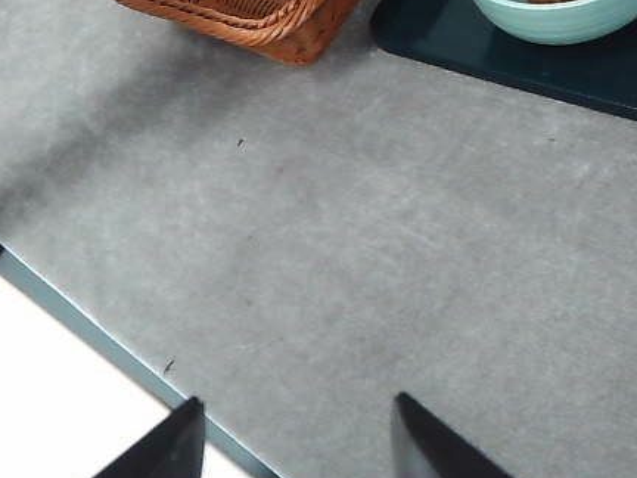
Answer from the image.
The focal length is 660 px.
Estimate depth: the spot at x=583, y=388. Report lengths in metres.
0.300 metres
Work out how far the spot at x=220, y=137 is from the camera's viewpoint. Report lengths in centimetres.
45.7 centimetres
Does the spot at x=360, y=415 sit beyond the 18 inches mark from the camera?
No
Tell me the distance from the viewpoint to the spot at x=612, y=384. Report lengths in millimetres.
296 millimetres
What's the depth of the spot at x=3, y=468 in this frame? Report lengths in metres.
0.394 metres
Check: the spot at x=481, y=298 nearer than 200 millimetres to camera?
No
